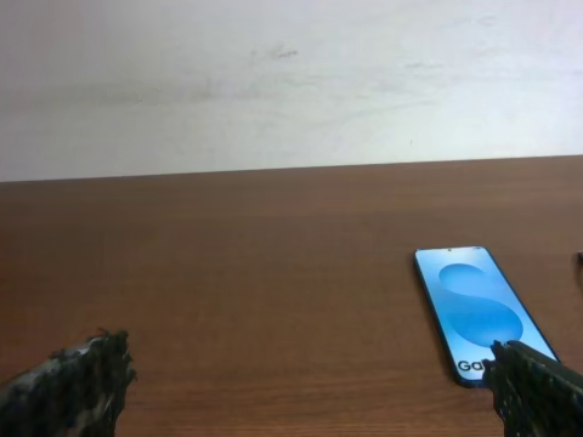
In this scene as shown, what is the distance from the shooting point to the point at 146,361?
319 millimetres

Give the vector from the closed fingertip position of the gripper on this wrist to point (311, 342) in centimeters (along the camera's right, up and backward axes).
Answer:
(1.1, -6.7, -22.3)

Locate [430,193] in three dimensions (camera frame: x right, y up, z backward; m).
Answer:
(0.187, 0.033, -0.517)

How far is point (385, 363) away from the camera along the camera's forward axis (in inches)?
11.52

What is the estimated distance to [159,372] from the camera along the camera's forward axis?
30.8 centimetres

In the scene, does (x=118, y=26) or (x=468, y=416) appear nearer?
(x=468, y=416)

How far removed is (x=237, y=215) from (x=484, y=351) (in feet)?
1.071

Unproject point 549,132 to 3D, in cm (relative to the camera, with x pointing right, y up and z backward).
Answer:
(39.3, 13.0, -57.2)

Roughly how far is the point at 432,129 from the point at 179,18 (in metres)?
0.389

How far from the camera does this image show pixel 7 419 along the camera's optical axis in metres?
0.065

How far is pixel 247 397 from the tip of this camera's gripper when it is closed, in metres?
0.211

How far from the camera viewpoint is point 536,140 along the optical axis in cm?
57.9

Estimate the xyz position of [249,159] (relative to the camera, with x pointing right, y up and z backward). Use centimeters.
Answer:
(-6.5, 9.3, -62.8)

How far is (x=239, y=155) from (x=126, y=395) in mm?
404

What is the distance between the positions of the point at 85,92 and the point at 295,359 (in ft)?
1.672

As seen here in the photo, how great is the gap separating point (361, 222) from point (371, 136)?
0.186 metres

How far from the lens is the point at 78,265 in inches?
17.56

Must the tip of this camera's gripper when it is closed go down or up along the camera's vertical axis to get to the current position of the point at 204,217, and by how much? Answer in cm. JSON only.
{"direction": "up", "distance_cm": 3.5}

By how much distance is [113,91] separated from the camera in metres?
0.588

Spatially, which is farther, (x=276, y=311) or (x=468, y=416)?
(x=276, y=311)

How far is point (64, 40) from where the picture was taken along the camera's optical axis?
0.557m

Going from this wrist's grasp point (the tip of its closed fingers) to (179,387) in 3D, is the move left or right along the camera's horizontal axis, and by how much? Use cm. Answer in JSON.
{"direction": "left", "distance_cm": 8.7}

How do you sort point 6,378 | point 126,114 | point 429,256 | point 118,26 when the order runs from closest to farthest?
1. point 6,378
2. point 429,256
3. point 118,26
4. point 126,114

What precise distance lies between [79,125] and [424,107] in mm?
520

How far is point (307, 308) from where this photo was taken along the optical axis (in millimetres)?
352

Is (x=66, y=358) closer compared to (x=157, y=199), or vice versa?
(x=66, y=358)

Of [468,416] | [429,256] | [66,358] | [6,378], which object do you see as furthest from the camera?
[429,256]
